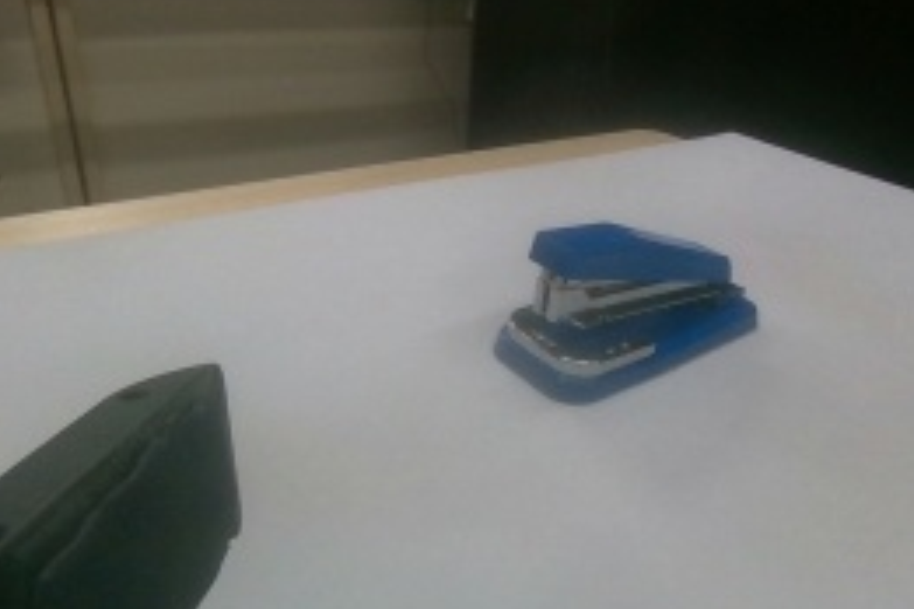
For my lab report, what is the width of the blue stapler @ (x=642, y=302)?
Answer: Probably around 7.0 cm.
